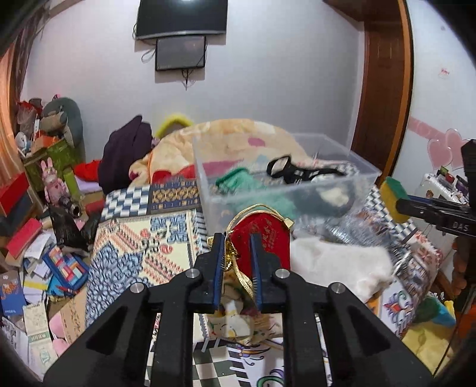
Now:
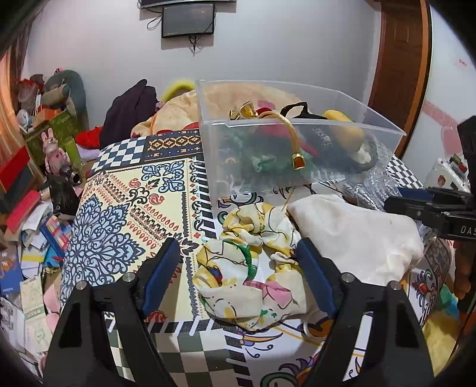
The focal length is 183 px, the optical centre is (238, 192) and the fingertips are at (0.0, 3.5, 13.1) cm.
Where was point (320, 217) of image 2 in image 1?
[301, 257]
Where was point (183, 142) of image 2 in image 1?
[183, 195]
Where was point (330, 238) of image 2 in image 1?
[308, 275]
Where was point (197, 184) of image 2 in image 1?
[199, 236]
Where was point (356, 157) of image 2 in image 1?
[334, 201]
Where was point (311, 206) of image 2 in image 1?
[294, 249]
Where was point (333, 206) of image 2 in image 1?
[312, 247]
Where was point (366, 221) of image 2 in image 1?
[340, 256]
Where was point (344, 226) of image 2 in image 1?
[321, 262]
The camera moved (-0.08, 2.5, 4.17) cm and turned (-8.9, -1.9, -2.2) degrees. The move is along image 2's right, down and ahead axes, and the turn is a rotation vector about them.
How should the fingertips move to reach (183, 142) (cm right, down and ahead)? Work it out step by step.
In image 1: (183, 195)
Lens distortion: too large to triangulate
Depth ≈ 23.8 cm
Right of the camera ≈ -7.5 cm
Down from the camera ≈ -6.8 cm
Offset = (right, down, depth) - fingertips = (-7.5, -6.8, 23.8) - (0.0, 3.5, 13.1) = (-7.5, -10.3, 10.7) cm
Between the fingers? no
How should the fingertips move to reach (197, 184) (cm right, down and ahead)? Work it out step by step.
In image 1: (199, 236)
Lens distortion: too large to triangulate
Depth ≈ 18.0 cm
Right of the camera = (x - centre x) · depth / focal length = (197 - 238) · 18.0 / 183 = -4.0 cm
Down from the camera = (y - centre y) · depth / focal length = (184 - 192) · 18.0 / 183 = -0.8 cm
Offset = (right, down, depth) - fingertips = (-4.0, -0.8, 18.0) - (0.0, 3.5, 13.1) = (-4.0, -4.3, 4.9) cm
Between the fingers? no
